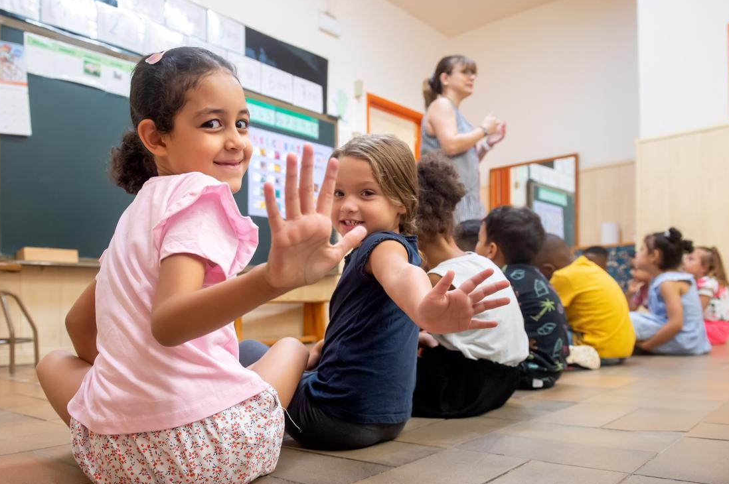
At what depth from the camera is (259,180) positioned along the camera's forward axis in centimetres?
435

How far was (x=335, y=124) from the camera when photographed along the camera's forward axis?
510 centimetres

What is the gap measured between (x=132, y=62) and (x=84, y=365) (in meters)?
2.97

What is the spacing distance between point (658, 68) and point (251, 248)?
5.10 meters

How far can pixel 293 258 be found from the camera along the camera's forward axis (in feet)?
2.33

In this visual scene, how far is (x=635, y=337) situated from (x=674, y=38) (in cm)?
278

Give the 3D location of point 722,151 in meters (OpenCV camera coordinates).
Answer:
(2.80, -0.71, 4.77)

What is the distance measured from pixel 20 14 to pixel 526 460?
129 inches

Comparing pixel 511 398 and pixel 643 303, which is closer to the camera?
pixel 511 398

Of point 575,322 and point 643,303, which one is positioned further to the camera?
point 643,303

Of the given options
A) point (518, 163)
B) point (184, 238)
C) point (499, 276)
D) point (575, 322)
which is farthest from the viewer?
point (518, 163)

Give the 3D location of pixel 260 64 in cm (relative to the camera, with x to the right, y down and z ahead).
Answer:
(-77, -131, 446)

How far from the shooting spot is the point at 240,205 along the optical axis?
4102 mm

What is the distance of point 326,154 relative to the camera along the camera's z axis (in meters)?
4.90

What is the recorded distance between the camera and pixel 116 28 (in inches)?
141

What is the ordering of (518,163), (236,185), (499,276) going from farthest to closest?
(518,163) → (499,276) → (236,185)

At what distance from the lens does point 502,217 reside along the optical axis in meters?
2.34

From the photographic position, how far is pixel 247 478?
104cm

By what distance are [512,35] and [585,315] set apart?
429 cm

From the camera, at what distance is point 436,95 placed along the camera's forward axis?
314 cm

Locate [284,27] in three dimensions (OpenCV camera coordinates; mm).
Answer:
(-634, -1701, 4779)

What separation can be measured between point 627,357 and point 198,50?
3.06m
